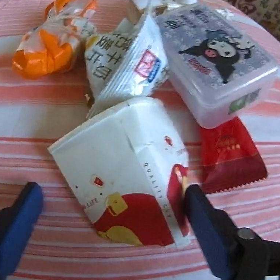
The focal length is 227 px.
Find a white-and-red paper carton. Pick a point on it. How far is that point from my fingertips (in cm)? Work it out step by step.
Where the fingertips would meet: pixel (111, 186), depth ≈ 13.1 cm
White-and-red paper carton: pixel (133, 168), depth ≈ 10.1 cm
Forward = object depth - fingertip depth = 10.1 - 13.1 = -3.0 cm
Right of the fingertips ≈ 1.0 cm
Down from the fingertips ≈ -1.6 cm
Total distance = √(forward² + right² + down²) = √((-3.0)² + 1.0² + (-1.6)²) = 3.5 cm
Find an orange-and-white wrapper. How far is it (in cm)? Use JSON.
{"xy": [56, 39], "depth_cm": 13.3}
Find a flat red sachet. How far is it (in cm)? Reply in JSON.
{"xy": [228, 157], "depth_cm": 11.8}
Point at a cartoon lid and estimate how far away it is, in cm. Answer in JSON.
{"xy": [221, 65], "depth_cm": 10.8}
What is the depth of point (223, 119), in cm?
11.9
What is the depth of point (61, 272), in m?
0.093
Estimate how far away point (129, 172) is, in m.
0.101
